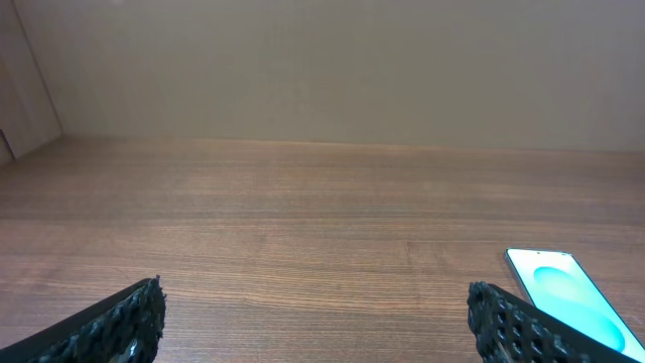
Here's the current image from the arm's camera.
- How far must the jaws travel forward to reach the level of the phone?
a. 0.316 m
b. 0.042 m
c. 0.082 m
d. 0.161 m
- d.
- Need the left-right offset of the phone wrt the fingertips.
a. right by 0.230 m
b. left by 0.230 m
- a.
